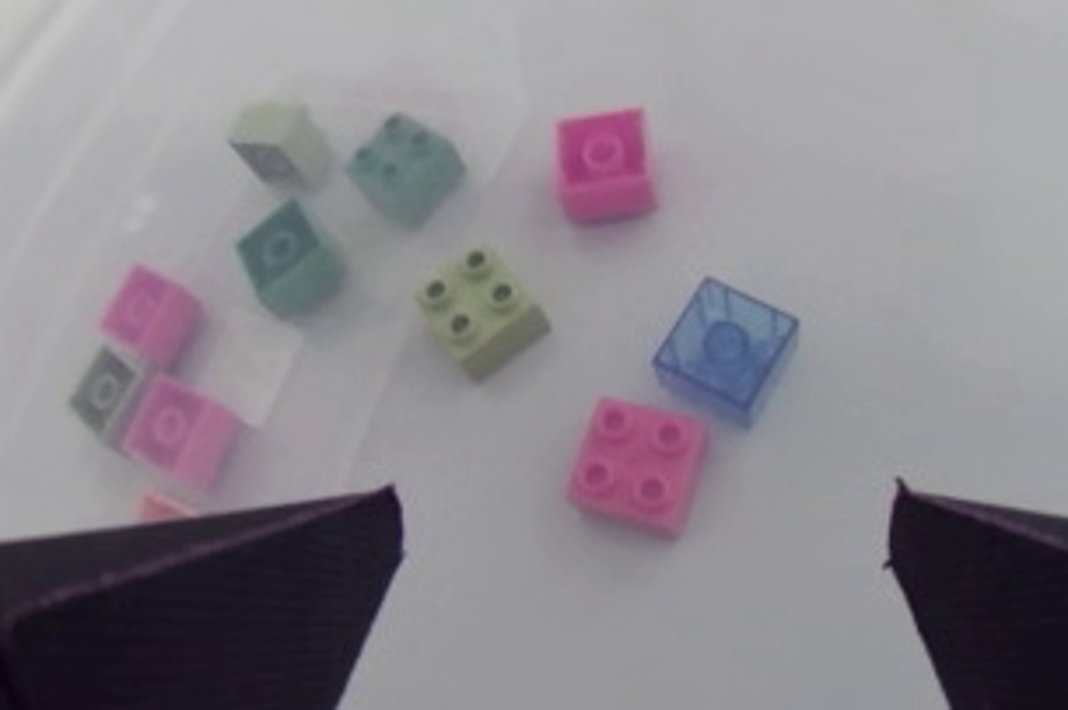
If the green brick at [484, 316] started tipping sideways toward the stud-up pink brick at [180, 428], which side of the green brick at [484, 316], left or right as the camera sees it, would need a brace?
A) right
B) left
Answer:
B
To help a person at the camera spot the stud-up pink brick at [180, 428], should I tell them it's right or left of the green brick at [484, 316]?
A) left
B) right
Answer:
A
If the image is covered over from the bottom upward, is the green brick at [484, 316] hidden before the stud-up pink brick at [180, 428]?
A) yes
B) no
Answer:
B
